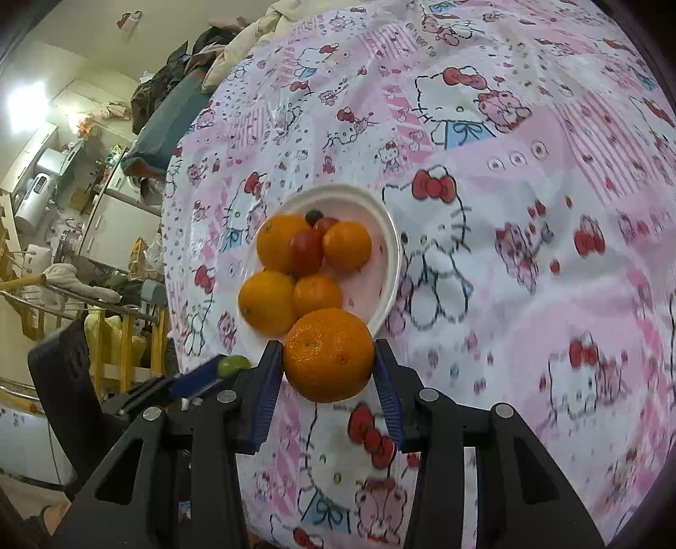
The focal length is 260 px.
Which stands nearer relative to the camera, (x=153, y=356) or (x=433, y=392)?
(x=433, y=392)

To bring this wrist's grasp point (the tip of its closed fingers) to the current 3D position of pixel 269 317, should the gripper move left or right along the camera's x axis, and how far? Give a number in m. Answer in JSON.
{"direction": "left", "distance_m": 0.054}

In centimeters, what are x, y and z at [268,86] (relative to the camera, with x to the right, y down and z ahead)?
(-12.5, -40.8, 42.3)

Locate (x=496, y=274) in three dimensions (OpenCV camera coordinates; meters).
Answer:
(0.119, -0.005, 0.157)

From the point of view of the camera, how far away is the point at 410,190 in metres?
0.210

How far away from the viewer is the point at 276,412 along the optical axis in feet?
0.802

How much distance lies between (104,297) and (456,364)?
153.1 centimetres

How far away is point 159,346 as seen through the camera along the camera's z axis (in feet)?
4.194

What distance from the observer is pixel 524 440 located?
4.8 centimetres

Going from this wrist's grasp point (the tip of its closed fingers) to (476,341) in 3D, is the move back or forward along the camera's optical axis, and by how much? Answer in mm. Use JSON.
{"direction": "forward", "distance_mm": 21}

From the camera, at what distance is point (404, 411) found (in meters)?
0.072

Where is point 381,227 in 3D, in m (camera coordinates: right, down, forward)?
(0.045, -0.045, 0.214)

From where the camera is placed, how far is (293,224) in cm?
25.0

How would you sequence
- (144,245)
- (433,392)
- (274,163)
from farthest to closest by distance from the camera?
(144,245) > (274,163) > (433,392)

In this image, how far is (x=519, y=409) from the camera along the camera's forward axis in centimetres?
11.6

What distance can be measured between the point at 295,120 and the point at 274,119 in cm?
8.0

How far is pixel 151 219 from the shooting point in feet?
7.186

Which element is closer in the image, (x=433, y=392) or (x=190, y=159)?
(x=433, y=392)

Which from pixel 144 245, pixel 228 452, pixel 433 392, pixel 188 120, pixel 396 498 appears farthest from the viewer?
pixel 144 245

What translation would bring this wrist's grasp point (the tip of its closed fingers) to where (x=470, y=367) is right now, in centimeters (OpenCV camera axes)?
(9.4, 2.1, 1.9)

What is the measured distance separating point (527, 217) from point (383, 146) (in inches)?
6.36

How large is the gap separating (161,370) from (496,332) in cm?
157.2

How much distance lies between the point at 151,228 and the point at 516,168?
2823 millimetres

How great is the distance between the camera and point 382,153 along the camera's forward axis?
0.792 ft

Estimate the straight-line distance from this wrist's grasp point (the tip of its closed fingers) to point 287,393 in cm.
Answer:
14.5

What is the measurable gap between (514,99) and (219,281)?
413mm
